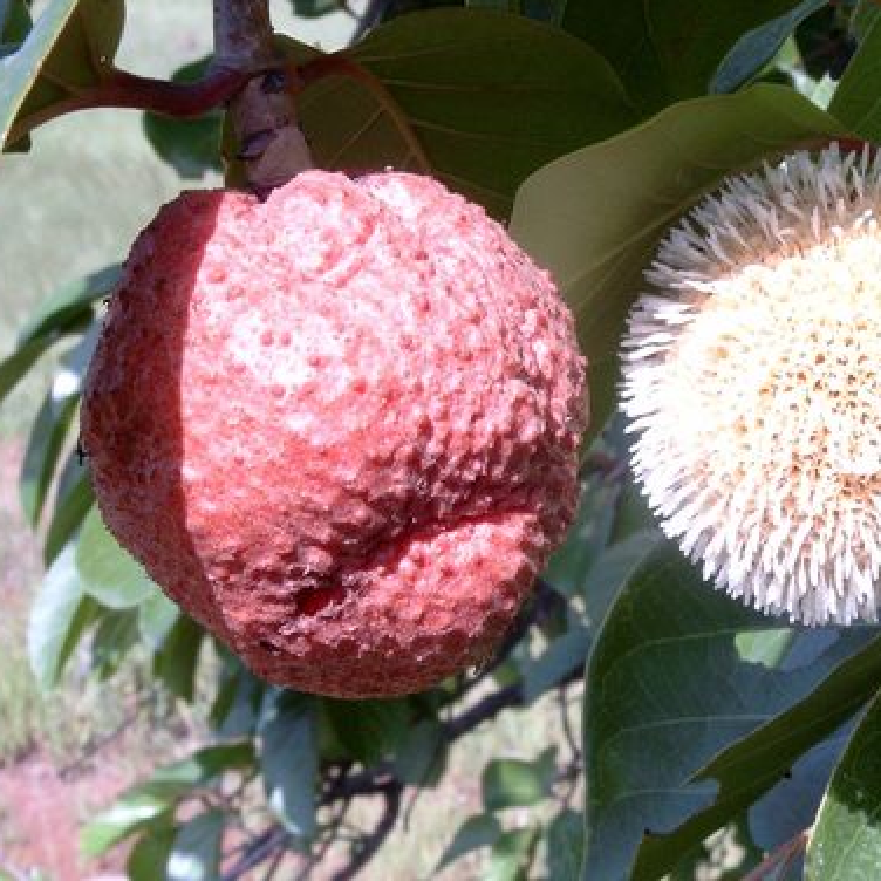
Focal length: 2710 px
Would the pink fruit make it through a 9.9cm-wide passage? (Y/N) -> Y
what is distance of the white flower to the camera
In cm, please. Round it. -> 28
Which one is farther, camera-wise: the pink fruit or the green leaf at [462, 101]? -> green leaf
